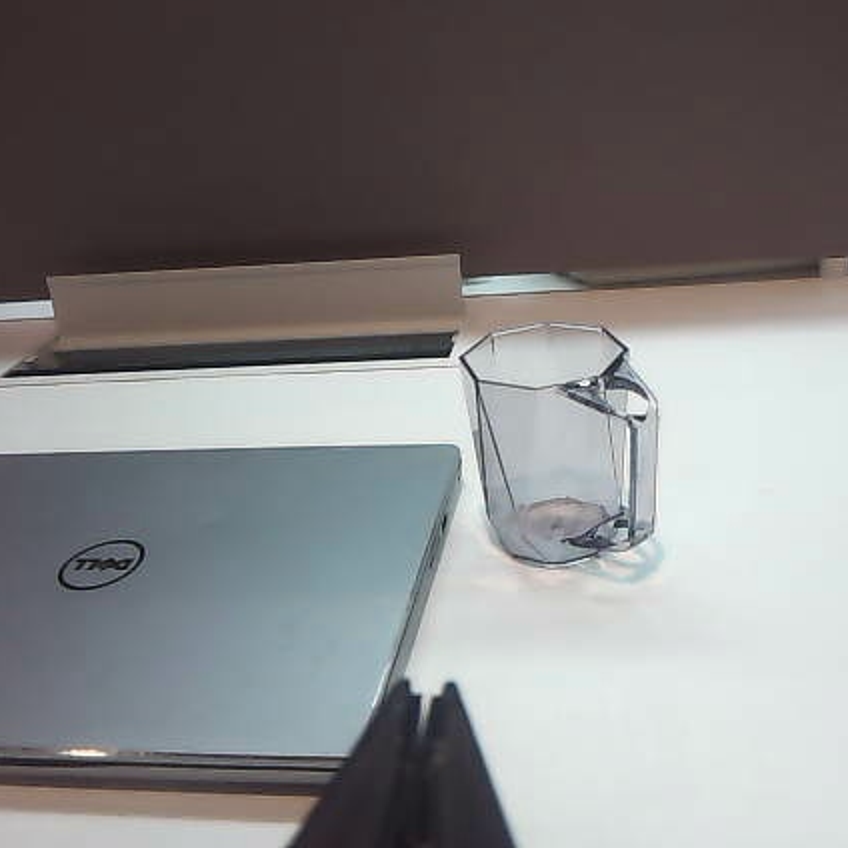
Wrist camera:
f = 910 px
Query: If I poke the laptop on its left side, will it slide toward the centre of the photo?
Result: yes
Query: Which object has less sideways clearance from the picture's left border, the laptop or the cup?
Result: the laptop
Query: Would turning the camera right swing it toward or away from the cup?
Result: toward
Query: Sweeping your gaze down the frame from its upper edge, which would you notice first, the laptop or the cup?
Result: the cup
